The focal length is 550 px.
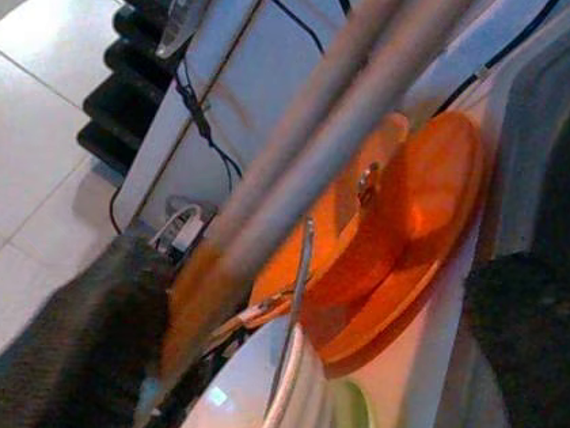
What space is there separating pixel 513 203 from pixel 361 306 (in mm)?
126

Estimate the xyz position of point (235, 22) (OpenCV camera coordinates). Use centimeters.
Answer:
(-4.6, -17.5, 50.4)

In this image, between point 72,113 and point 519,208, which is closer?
point 519,208

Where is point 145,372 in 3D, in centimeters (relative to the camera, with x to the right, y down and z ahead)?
(-2.0, 2.3, 7.9)

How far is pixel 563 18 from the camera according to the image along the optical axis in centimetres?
37.6

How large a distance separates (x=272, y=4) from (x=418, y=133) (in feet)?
0.577

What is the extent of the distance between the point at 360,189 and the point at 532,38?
0.690ft

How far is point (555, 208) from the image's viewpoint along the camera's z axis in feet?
0.926

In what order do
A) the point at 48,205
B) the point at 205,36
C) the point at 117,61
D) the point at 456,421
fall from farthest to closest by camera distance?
1. the point at 48,205
2. the point at 117,61
3. the point at 205,36
4. the point at 456,421

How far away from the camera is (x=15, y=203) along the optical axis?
0.803 m

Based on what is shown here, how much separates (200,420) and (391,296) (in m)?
0.138

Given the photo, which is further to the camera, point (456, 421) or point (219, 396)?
point (219, 396)

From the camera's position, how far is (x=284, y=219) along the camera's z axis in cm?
9.1

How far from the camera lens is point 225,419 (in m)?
0.307

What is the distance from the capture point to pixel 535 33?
0.407m

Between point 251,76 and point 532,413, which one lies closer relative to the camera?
point 532,413

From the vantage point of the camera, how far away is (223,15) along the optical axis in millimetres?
503

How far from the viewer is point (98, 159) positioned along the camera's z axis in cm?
88.4

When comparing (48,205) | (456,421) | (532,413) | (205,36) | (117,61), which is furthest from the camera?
(48,205)

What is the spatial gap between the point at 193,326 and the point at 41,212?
2.626 ft

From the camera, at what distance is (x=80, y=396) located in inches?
2.49

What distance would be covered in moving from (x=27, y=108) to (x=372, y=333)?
76.6cm

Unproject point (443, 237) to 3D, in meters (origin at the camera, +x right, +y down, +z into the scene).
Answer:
(0.095, 0.014, 0.326)
